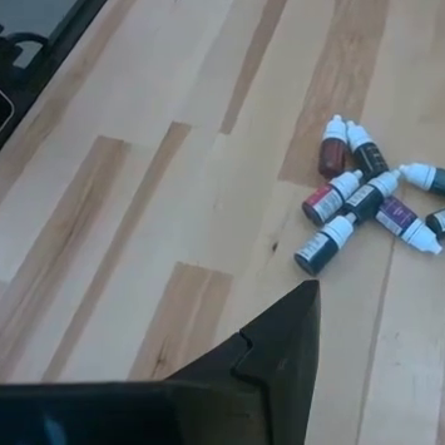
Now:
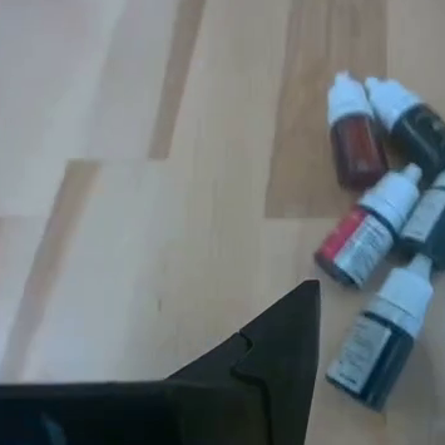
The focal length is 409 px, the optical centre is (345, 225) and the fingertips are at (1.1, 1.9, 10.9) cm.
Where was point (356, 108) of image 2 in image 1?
[338, 136]
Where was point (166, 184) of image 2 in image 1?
[226, 150]
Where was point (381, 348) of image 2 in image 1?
[323, 244]
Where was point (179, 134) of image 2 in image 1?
[239, 123]
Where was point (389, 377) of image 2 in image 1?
[324, 258]
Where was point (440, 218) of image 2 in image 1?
[365, 198]
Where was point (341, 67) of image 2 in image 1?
[337, 109]
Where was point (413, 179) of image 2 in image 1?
[357, 177]
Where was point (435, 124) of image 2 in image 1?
[375, 154]
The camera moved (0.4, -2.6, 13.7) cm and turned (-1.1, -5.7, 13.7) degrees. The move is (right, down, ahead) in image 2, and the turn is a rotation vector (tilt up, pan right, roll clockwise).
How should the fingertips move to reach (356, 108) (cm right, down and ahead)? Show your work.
In image 1: (338, 136)
Lens distortion: small, but the shift is too small to rely on once the turn is undone
Estimated depth: about 15.0 cm
Right of the camera = (x - centre x) * depth / focal length = (356 - 345) * 15.0 / 409 = 0.4 cm
Down from the camera = (y - centre y) * depth / focal length = (108 - 225) * 15.0 / 409 = -4.3 cm
Offset = (right, down, depth) - fingertips = (0.4, -4.3, 15.0) - (1.1, 1.9, 10.9) = (-0.7, -6.2, 4.1) cm
Would the fingertips close on that exact spot? no
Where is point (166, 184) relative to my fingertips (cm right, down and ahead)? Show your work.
In image 1: (226, 150)
Lens distortion: small
With the camera's turn undone = (226, 150) rotated by (1.1, 5.7, -13.7) degrees = (254, 169)
Parallax in x = 254 - 166 = 88 px
Pixels from centre = 254 - 345 = -91 px
Depth = (focal length * move right - pixels from centre * move ahead) / parallax = (409 * 0.4 - (-91) * 13.7) / 88 = (163.6 - (-1246.7)) / 88 = 1410.3 / 88 = 16.0 cm
Right of the camera = (x - centre x) * depth / focal length = (166 - 345) * 16.0 / 409 = -7.0 cm
Down from the camera = (y - centre y) * depth / focal length = (184 - 225) * 16.0 / 409 = -1.6 cm
Offset = (right, down, depth) - fingertips = (-7.0, -1.6, 16.0) - (1.1, 1.9, 10.9) = (-8.1, -3.5, 5.1) cm
Would the fingertips close on that exact spot? no
